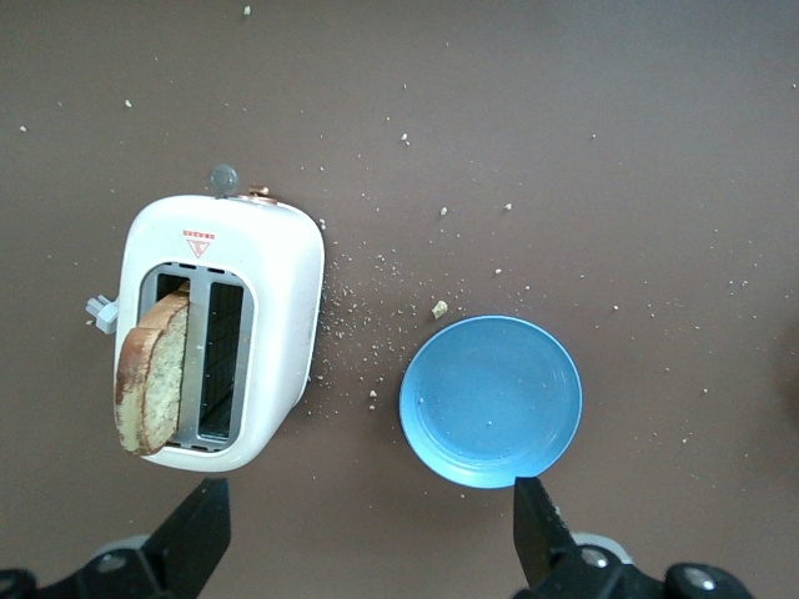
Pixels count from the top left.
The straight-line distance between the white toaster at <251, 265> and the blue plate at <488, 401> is 30.9 centimetres.
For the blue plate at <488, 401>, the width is 19.6 centimetres.
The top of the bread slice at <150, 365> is 23.0 centimetres above the table.
